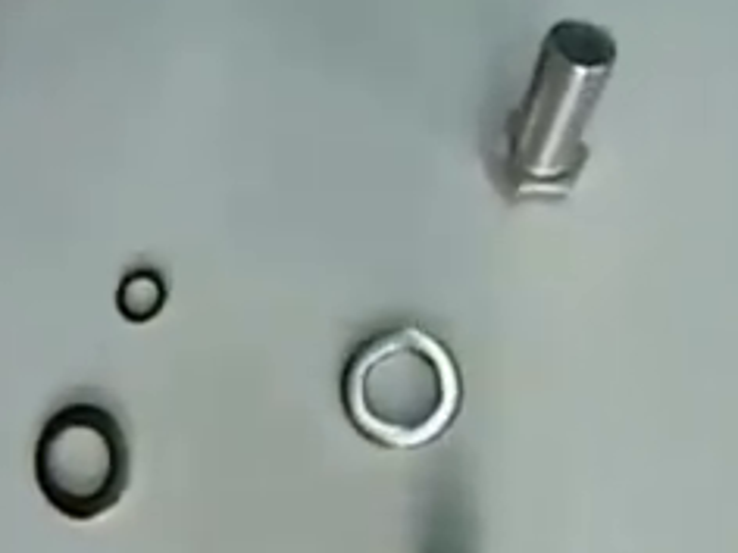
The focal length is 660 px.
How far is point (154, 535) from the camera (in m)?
0.180
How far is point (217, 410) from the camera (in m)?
0.190
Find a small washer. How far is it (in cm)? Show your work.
Pixel: (408, 342)
Edge pixels: (403, 329), (403, 448)
Size in the image = 448 - 329 = 119 px
Physical size ≈ 3.5 cm
Depth = focal length · physical size / size in the image = 660 · 3.5 / 119 = 19.4 cm
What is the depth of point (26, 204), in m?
0.202
